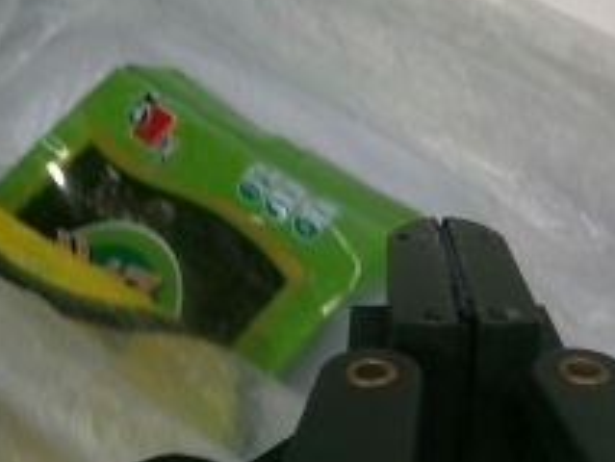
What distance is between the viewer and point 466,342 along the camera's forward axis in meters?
0.077

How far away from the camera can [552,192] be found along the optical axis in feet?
0.544

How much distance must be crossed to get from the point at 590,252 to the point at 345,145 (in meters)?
0.080

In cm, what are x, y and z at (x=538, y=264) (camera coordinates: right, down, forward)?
(6.1, 0.9, 15.8)

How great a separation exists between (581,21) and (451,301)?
154 millimetres

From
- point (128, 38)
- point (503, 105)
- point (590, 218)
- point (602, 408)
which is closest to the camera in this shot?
point (602, 408)

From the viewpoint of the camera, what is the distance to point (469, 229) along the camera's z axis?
102 mm

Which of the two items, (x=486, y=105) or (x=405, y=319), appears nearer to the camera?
(x=405, y=319)

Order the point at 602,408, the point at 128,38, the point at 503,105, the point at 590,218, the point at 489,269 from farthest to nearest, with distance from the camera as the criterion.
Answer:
the point at 128,38 > the point at 503,105 > the point at 590,218 > the point at 489,269 > the point at 602,408

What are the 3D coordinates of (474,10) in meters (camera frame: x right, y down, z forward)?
(0.057, -0.075, 0.209)

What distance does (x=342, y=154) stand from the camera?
194 mm

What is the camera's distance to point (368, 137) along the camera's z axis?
0.194 meters

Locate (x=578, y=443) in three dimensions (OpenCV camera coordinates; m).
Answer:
(0.026, 0.020, 0.057)

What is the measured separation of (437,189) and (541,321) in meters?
0.107

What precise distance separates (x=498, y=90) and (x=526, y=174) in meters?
0.033

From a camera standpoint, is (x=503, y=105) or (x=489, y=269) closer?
(x=489, y=269)

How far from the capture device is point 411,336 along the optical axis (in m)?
0.076

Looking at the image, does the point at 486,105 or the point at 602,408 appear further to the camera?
the point at 486,105

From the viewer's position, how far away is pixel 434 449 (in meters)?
0.076

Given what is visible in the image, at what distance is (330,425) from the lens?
6.3 cm

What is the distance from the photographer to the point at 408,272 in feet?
0.288

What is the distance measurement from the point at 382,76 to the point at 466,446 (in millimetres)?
150

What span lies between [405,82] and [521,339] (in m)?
0.141
